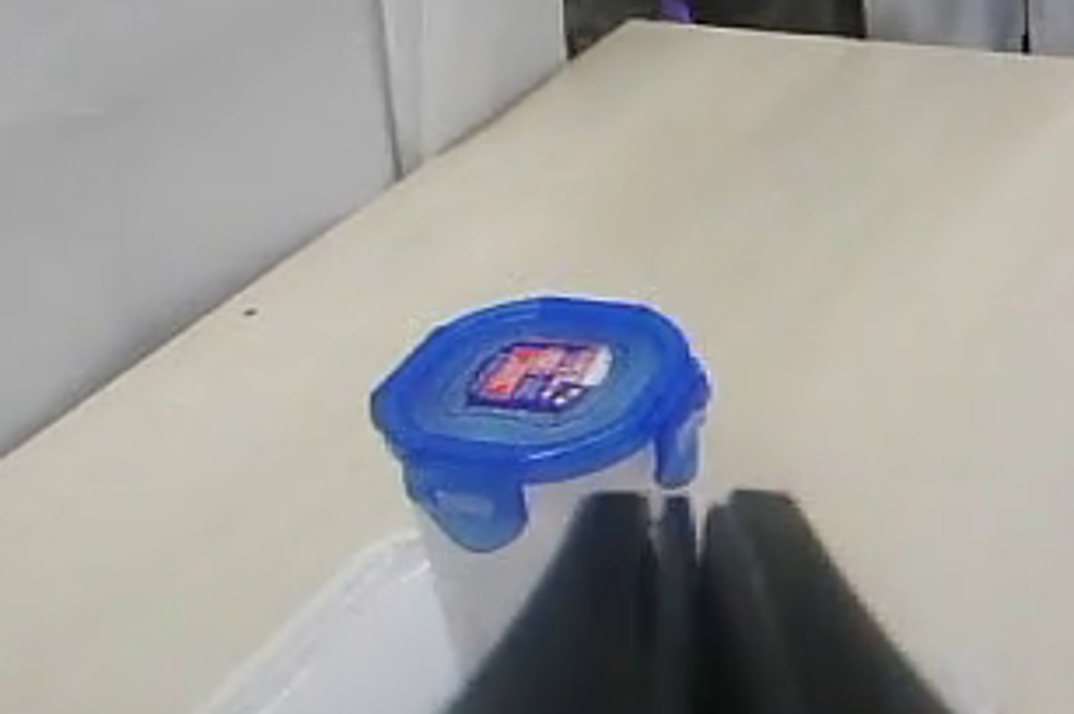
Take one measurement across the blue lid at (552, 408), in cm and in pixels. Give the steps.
Actual size ≈ 8.2 cm
Edge pixels: (403, 461), (693, 359)
Apparent size = √((693 − 403)² + (461 − 359)²) = 307 px
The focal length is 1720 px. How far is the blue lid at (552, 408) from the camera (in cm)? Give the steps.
Depth = focal length × actual size ÷ apparent size = 1720 × 8.2 ÷ 307 = 45.9 cm
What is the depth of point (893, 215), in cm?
92.7
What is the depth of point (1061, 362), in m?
0.78
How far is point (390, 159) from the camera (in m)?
1.04
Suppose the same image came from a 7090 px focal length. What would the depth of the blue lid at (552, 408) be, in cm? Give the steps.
Depth = focal length × actual size ÷ apparent size = 7090 × 8.2 ÷ 307 = 189.4 cm
